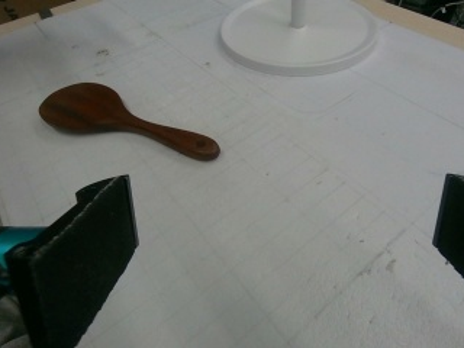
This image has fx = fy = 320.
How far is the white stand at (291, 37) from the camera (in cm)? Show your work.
Real size: about 19.5 cm
Endpoints: (221, 37), (374, 37)
Size in pixels = 374 - 221 = 153 px
Depth = focal length * real size / size in pixels = 320 * 19.5 / 153 = 40.8 cm
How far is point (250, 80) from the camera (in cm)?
36.6
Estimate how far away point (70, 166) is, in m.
0.30
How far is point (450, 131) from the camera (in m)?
0.29
